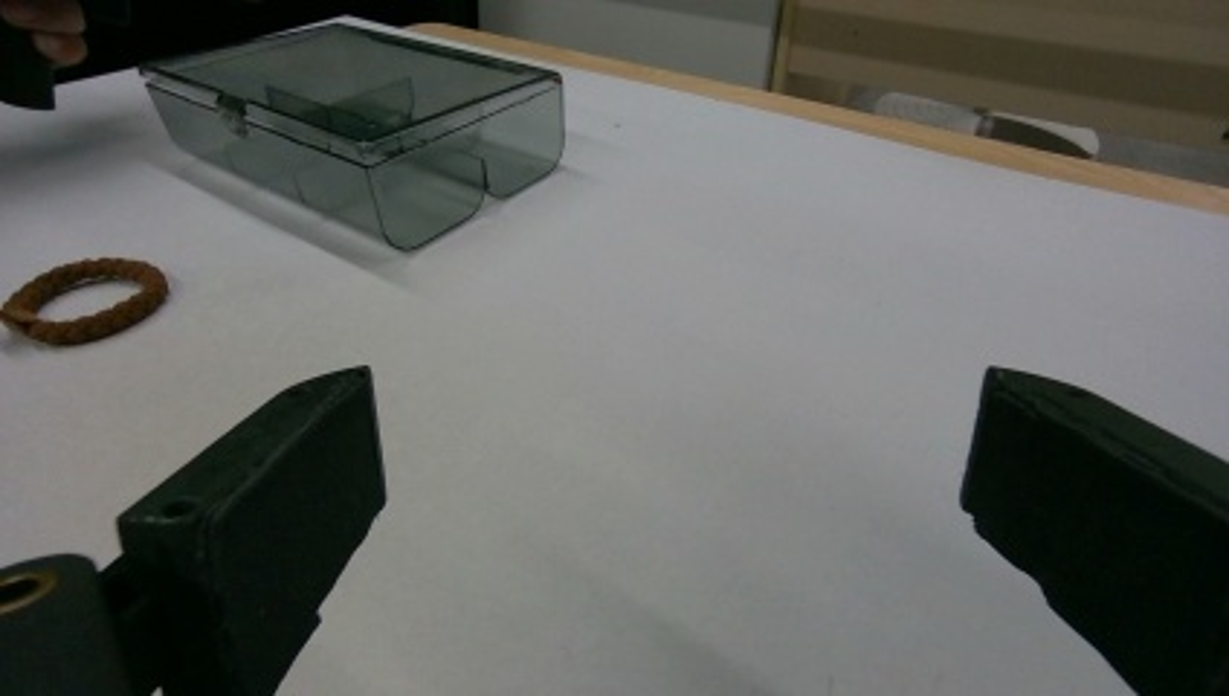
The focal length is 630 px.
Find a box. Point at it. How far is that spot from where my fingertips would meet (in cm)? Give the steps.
Where the fingertips would meet: at (662, 395), depth: about 11.2 cm
Box: at (378, 123), depth: about 25.9 cm
Forward = object depth - fingertip depth = 25.9 - 11.2 = 14.7 cm
Right of the fingertips: about -10.6 cm
Down from the fingertips: about -10.2 cm
Distance = sqrt(forward^2 + right^2 + down^2) = sqrt(14.7^2 + (-10.6)^2 + (-10.2)^2) = 20.8 cm
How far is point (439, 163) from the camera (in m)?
0.272
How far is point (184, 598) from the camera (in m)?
0.058
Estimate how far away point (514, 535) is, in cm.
16.9
